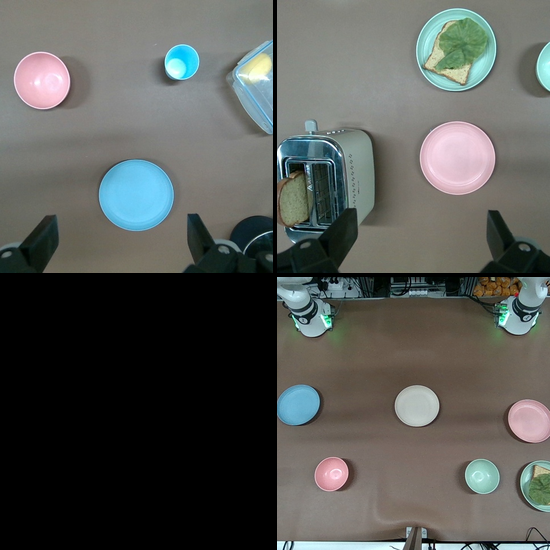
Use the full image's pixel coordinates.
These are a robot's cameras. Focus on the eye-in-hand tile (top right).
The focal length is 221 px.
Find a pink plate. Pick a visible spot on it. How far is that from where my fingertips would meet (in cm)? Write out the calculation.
Where the fingertips would meet: pixel (422, 222), depth: about 16.4 cm
Pink plate: pixel (457, 157), depth: about 60.5 cm
Forward = object depth - fingertip depth = 60.5 - 16.4 = 44.1 cm
Right of the fingertips: about 6.8 cm
Down from the fingertips: about -1.1 cm
Total distance = sqrt(forward^2 + right^2 + down^2) = sqrt(44.1^2 + 6.8^2 + (-1.1)^2) = 44.6 cm
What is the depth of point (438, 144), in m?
0.604
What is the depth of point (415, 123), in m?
0.604
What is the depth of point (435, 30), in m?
0.558
